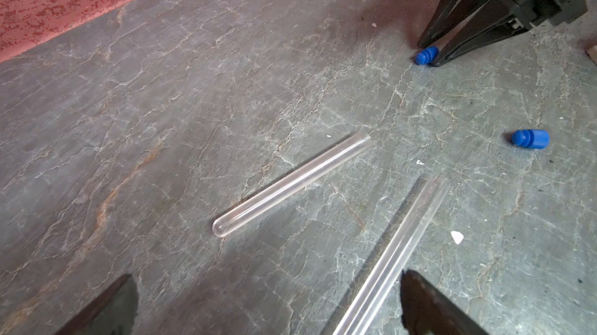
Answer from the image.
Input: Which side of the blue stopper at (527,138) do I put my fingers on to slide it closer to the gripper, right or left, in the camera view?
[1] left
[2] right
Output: [2]
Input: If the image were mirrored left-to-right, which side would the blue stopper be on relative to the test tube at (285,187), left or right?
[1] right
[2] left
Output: [2]
